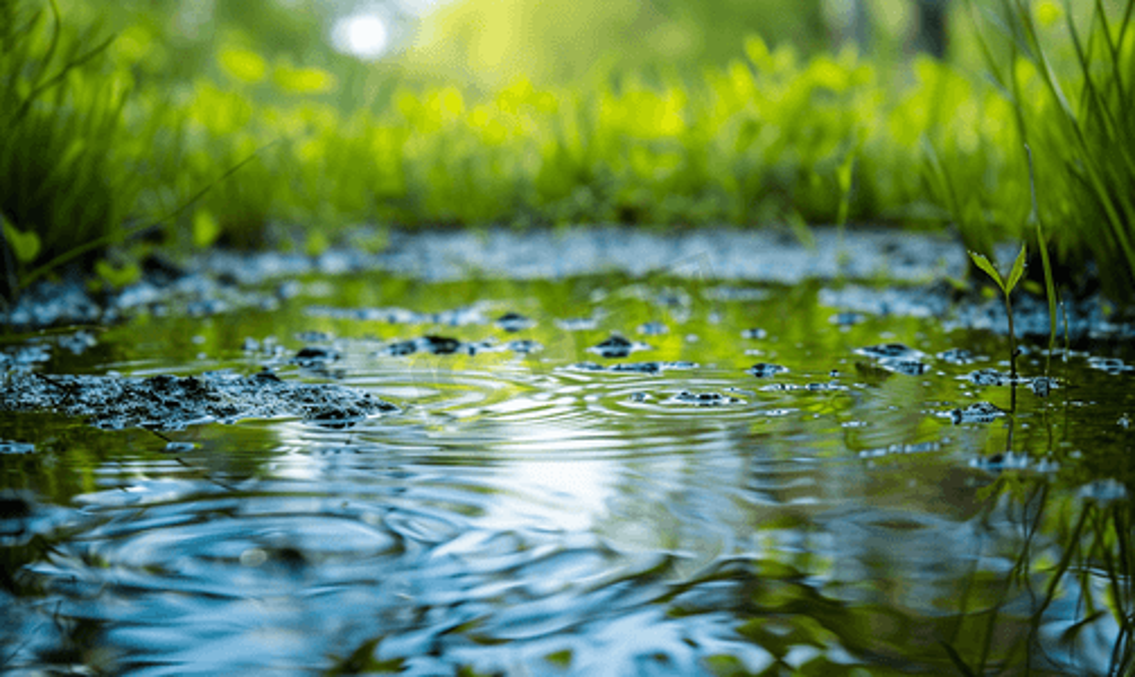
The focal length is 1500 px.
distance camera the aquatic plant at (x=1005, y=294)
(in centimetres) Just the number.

68

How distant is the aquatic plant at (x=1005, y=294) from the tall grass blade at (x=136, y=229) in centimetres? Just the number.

42

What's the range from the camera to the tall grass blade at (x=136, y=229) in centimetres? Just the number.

75

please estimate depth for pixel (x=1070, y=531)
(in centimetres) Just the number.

51

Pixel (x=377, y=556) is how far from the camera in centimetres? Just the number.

51

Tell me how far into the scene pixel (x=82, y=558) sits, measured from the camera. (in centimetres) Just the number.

50

